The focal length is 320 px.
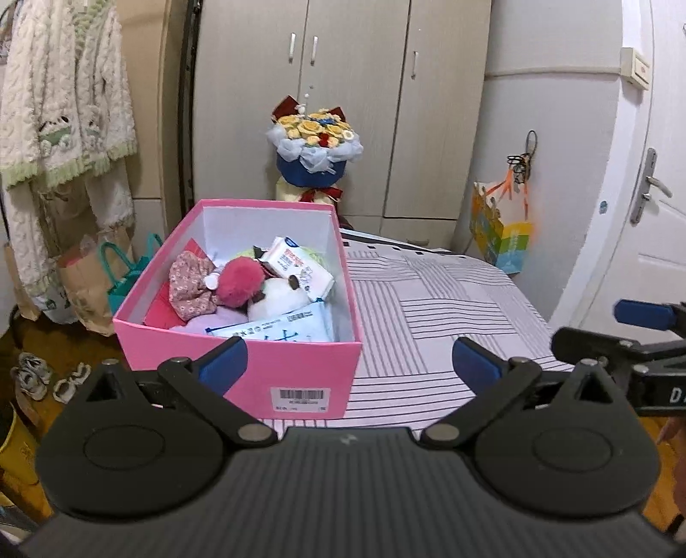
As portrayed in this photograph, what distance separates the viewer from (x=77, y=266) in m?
0.779

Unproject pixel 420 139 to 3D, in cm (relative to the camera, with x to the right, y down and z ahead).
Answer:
(27.6, -46.7, 111.2)

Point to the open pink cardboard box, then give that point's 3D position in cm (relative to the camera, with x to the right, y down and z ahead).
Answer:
(286, 365), at (-4.7, 7.7, 23.6)

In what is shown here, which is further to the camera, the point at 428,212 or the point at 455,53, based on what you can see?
the point at 428,212

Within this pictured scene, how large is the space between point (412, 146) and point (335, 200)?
0.414 meters

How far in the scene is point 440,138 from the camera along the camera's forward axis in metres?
1.122

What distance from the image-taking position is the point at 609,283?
71.3 cm

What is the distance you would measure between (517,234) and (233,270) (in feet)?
2.636

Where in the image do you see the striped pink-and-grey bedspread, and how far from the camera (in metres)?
[450, 309], 0.469 metres

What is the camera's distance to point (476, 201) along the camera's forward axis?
98.6 centimetres

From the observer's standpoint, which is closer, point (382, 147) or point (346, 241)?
point (346, 241)

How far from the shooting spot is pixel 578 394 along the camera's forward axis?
0.208 feet

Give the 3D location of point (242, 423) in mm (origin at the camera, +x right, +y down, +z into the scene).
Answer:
(-22, 34, 60)

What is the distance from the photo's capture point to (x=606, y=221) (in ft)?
2.047

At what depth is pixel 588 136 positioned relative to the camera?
0.608 m

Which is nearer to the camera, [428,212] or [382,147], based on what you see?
[382,147]

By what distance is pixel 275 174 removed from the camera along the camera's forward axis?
1068 millimetres

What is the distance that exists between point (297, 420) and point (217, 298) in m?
0.160

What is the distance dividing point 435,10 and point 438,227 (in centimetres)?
89.9
